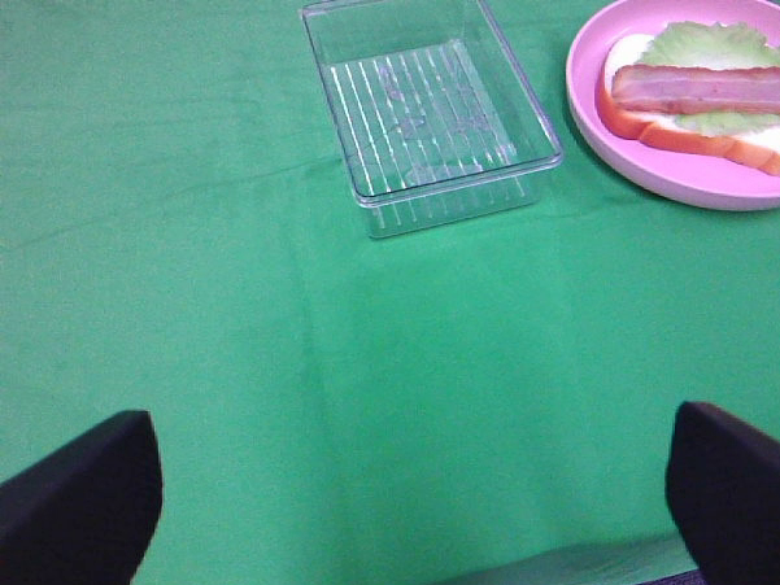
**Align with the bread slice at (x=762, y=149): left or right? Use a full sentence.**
For alignment with the bread slice at (x=762, y=149), the direction of travel is right.

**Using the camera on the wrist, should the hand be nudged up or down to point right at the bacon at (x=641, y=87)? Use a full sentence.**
To face the bacon at (x=641, y=87) head-on, the arm should shift in its camera frame up.

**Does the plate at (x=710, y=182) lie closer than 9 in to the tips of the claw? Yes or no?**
No.

